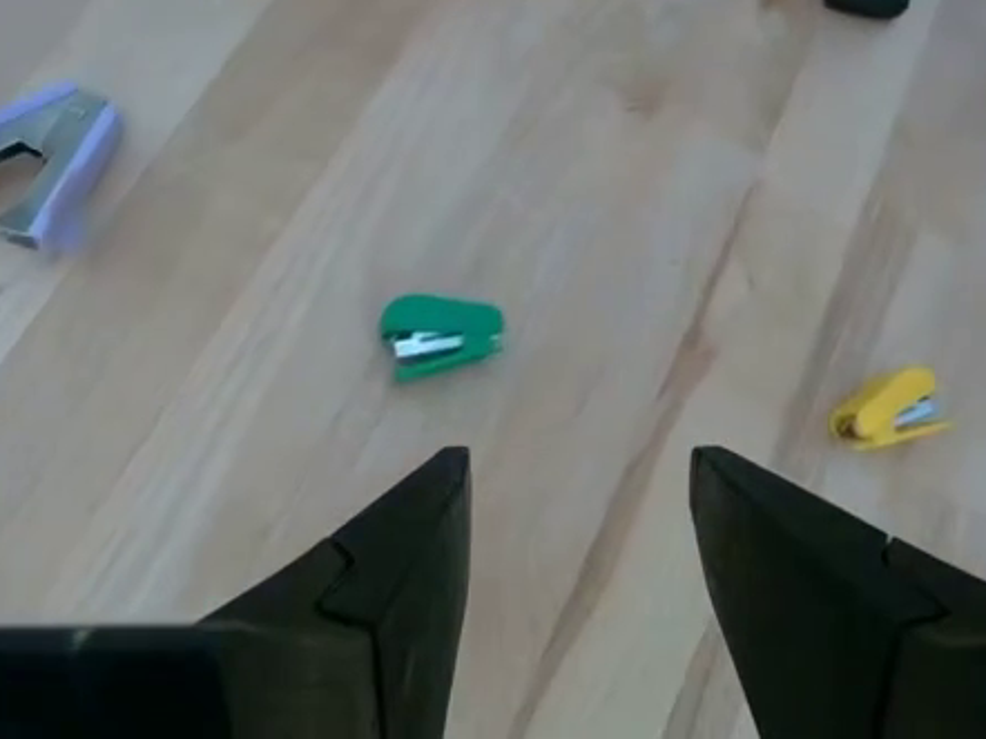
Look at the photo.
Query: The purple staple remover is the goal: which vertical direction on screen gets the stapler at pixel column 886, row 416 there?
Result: up
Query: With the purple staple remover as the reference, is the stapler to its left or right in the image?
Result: right
